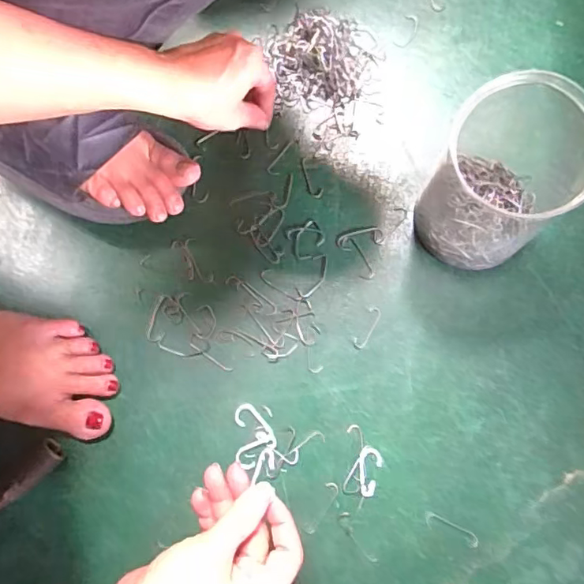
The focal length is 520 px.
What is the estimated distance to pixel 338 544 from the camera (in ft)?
1.34

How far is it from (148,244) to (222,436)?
18.1 centimetres

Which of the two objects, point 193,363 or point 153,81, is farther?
point 193,363

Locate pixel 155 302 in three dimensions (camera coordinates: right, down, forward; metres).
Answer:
(-0.119, 0.009, 0.459)

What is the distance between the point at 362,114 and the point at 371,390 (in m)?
0.26

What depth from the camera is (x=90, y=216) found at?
0.44 m

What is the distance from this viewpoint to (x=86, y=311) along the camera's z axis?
1.512 feet

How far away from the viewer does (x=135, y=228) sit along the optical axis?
471 millimetres

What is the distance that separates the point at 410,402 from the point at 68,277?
318 millimetres

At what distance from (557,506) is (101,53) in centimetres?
47.1

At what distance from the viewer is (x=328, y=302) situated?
0.46m

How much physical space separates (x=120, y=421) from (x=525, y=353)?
13.43 inches

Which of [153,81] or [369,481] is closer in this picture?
[153,81]

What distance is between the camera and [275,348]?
446mm

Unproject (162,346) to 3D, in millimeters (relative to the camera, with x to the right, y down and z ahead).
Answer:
(-110, 47, 448)

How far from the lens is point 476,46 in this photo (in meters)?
0.52

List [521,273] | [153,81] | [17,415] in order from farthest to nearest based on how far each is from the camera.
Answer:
[521,273] > [17,415] > [153,81]

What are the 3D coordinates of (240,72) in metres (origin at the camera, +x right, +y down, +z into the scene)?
(-0.039, -0.167, 0.397)

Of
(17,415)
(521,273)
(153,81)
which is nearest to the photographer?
(153,81)

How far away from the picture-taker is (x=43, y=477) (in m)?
0.42

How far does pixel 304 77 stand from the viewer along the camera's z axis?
50.5 cm

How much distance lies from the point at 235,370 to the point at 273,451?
0.07m
